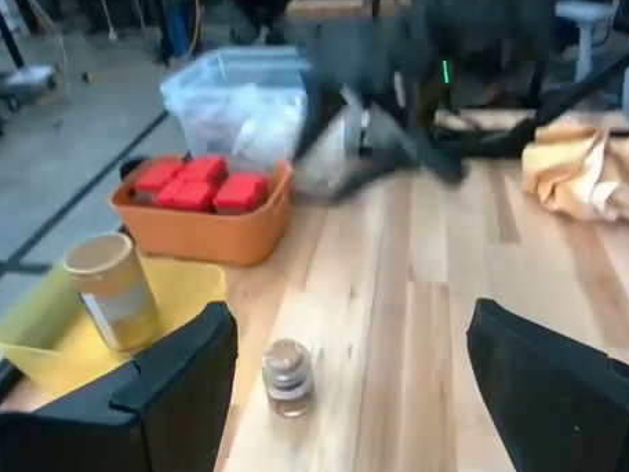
To align with the gripper, the orange tray at (233, 240) must be shifted in the image frame to the right.
In the image, the sideways direction toward the yellow tray at (44, 337) for the gripper is left.
Increasing the gripper's distance from the tan cylinder requires a lateral move to the right.
The way the tan cylinder must go, vertically in the frame, to land at the yellow tray at (44, 337) is down.
In image terms, the vertical direction the orange tray at (233, 240) must move to reach the yellow tray at (44, 337) is down.
